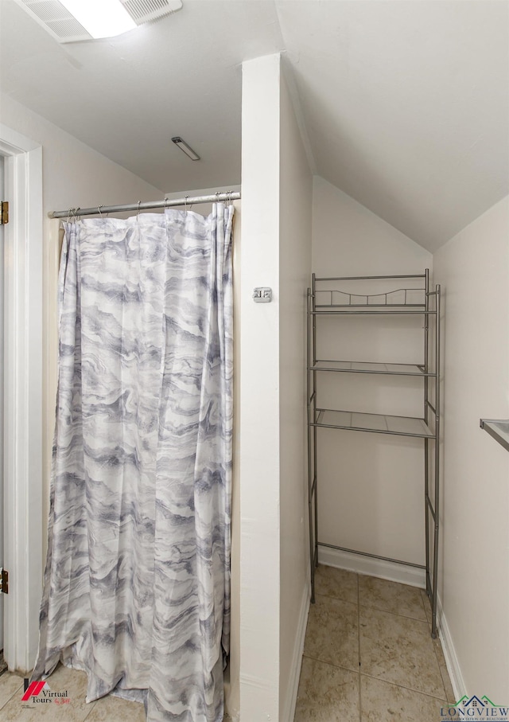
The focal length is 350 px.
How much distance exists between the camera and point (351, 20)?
859 mm

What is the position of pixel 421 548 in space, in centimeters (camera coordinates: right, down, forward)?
(99, 110, 207)

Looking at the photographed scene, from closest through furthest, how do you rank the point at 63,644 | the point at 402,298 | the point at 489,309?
the point at 489,309, the point at 63,644, the point at 402,298

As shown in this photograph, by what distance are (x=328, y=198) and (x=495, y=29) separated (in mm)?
1553

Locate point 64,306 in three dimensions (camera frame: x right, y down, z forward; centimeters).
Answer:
(-82, -23, 151)

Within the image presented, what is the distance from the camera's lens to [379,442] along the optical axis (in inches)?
83.8

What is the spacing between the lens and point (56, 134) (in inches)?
63.7

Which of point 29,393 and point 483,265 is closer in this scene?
point 483,265

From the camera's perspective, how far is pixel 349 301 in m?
2.12

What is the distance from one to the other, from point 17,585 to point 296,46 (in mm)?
2316

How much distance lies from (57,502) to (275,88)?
180 centimetres

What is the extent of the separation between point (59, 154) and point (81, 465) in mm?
1435

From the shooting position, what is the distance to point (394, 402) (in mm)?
2076

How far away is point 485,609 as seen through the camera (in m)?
1.14

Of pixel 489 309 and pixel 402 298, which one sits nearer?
pixel 489 309

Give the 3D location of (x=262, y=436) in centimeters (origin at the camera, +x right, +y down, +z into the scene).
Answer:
(3, 26, 120)

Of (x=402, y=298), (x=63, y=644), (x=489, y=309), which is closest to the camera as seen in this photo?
(x=489, y=309)

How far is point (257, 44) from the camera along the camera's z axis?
113 cm

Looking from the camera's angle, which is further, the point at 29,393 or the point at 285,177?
the point at 29,393

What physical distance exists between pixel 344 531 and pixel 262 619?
3.79 ft

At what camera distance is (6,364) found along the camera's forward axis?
155 centimetres

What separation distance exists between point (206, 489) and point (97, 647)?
2.80ft

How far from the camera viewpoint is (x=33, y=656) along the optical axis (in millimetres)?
1545
